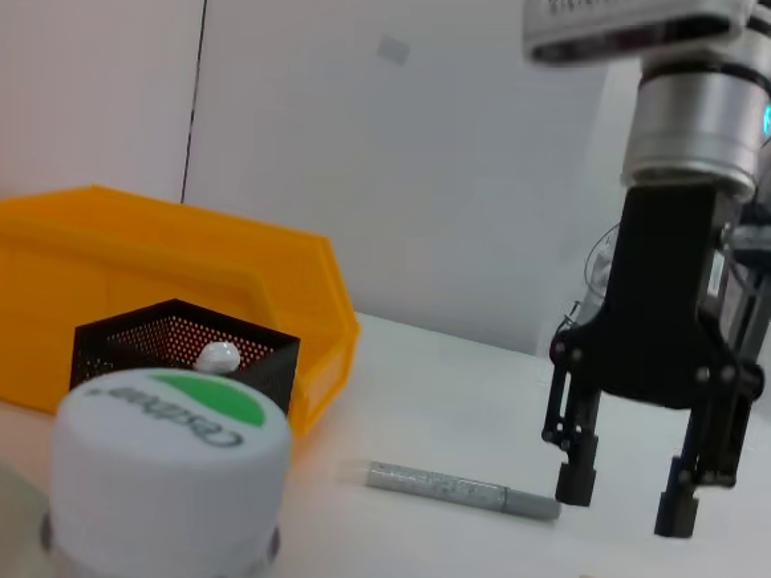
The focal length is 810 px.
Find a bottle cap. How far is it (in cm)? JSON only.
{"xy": [166, 439], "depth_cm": 10.3}
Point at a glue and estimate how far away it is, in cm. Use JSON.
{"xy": [459, 491], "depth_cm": 46.9}
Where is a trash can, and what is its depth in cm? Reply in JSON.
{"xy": [121, 288], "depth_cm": 45.1}
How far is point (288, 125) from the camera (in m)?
0.810
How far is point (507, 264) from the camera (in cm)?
80.3
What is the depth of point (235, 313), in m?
0.436
